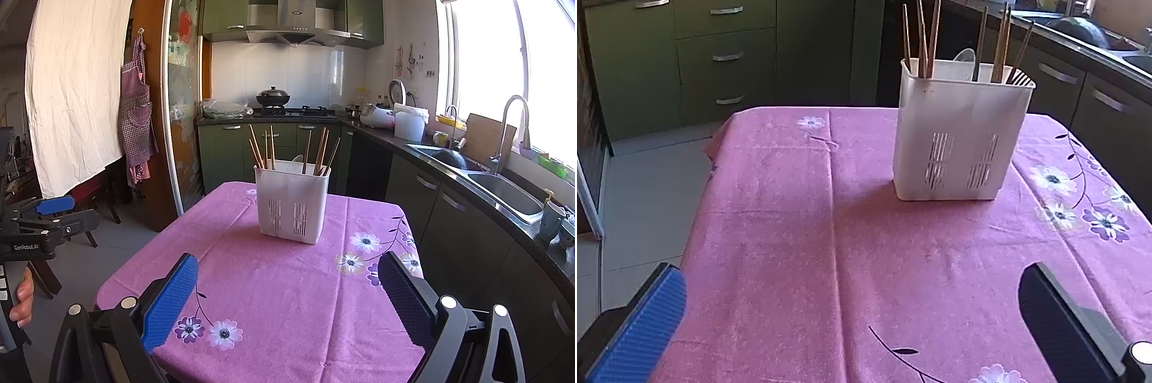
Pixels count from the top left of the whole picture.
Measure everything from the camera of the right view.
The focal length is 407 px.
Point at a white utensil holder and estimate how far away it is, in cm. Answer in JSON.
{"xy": [961, 139], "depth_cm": 43.3}
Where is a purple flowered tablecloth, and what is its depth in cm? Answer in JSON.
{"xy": [829, 316], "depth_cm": 33.5}
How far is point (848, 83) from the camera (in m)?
2.145
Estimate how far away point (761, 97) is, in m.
1.972
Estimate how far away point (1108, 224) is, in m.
0.450
